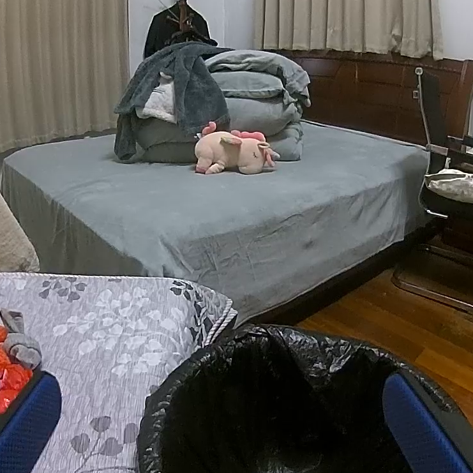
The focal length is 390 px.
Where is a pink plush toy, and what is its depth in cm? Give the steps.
Pixel: (247, 152)
Opposite edges: (195, 148), (270, 148)
Size in pixels = 270 - 195 = 75 px
Real size ~ 27.6 cm
Depth = focal length * real size / size in pixels = 390 * 27.6 / 75 = 143.5 cm
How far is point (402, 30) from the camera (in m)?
1.936
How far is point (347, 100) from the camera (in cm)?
239.9
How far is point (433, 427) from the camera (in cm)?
8.3
